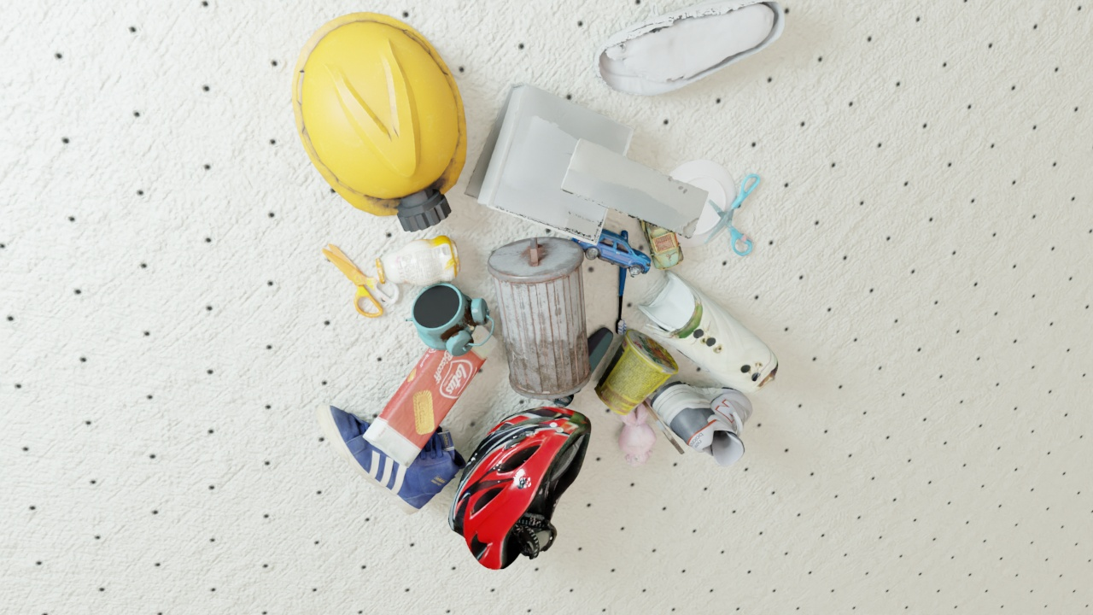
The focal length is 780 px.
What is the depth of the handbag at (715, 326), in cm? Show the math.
Opposite edges: (654, 298), (772, 380)
Actual span across the view ≈ 21.8 cm
Span in pixels = √((772 - 654)² + (380 - 298)²) = 144 px
Distance from the camera = focal length × actual span / span in pixels = 780 × 21.8 / 144 = 118.1 cm
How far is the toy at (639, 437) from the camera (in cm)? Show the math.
Opposite edges: (629, 412), (642, 463)
Actual span across the view ≈ 8.6 cm
Span in pixels = √((642 - 629)² + (463 - 412)²) = 53 px
Distance from the camera = focal length × actual span / span in pixels = 780 × 8.6 / 53 = 126.6 cm
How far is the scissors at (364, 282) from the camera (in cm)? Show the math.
Opposite edges: (330, 243), (374, 318)
Actual span across the view ≈ 11.6 cm
Span in pixels = √((374 - 330)² + (318 - 243)²) = 87 px
Distance from the camera = focal length × actual span / span in pixels = 780 × 11.6 / 87 = 104.0 cm
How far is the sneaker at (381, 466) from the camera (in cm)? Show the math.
Opposite edges: (319, 406), (435, 496)
Actual span across the view ≈ 21.1 cm
Span in pixels = √((435 - 319)² + (496 - 406)²) = 147 px
Distance from the camera = focal length × actual span / span in pixels = 780 × 21.1 / 147 = 112.0 cm
